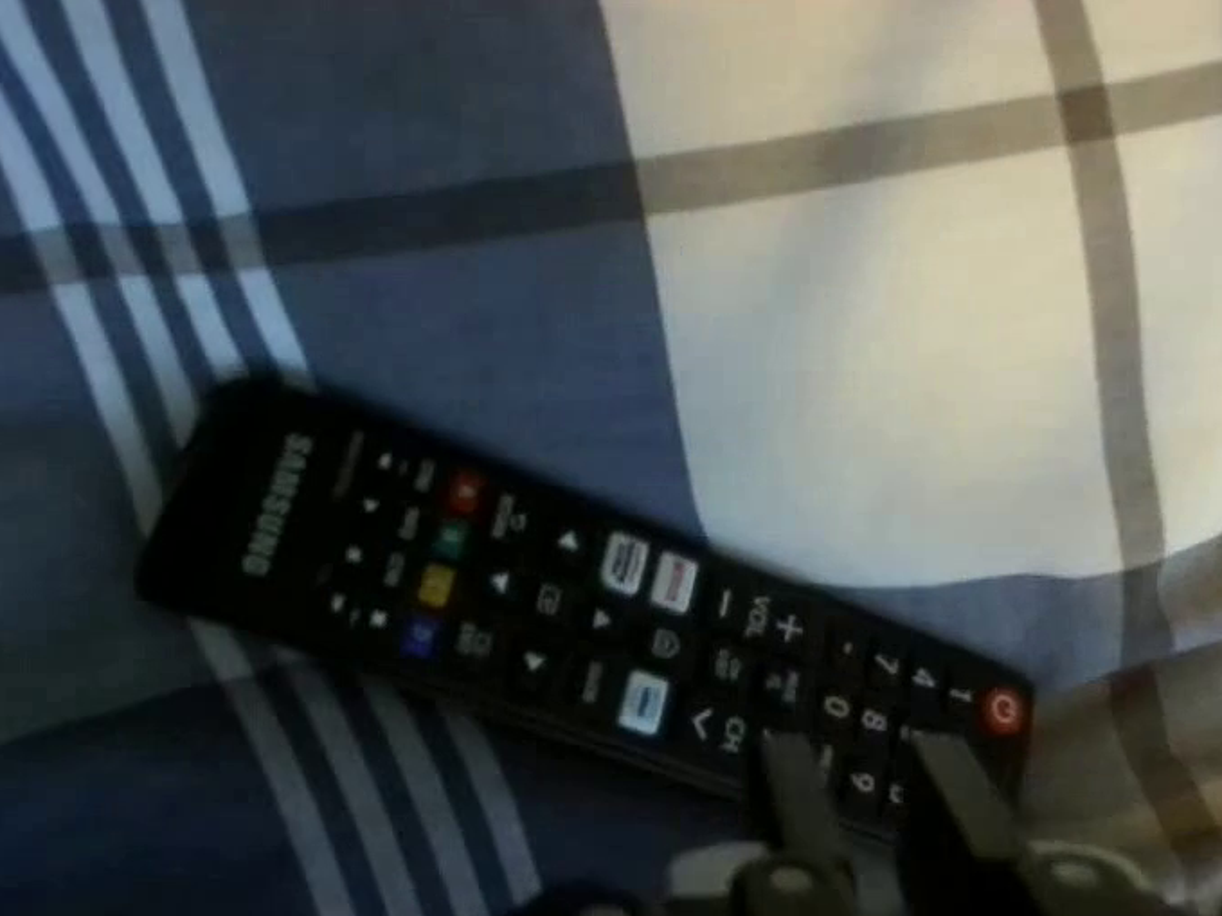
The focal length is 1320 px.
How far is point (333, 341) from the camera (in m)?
0.210
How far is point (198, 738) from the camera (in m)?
0.215
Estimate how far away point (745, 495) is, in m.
0.229
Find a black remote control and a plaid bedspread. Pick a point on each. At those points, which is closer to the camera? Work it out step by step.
Black remote control: at (362, 542), depth ≈ 21.3 cm
Plaid bedspread: at (1177, 332), depth ≈ 23.7 cm
Comparison: 21.3 < 23.7
Answer: black remote control
